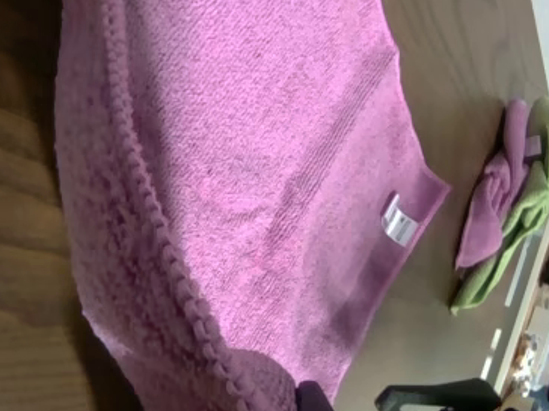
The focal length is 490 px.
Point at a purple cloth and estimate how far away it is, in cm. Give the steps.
Location: (506, 170)
Endpoints: (469, 265), (528, 108)
Size in pixels = sqrt((528 - 469)^2 + (265 - 108)^2) = 168 px
Physical size ≈ 18.3 cm
Depth = focal length * physical size / size in pixels = 490 * 18.3 / 168 = 53.4 cm
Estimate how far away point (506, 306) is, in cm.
102.3
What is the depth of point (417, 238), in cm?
38.9
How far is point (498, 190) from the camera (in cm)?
52.1
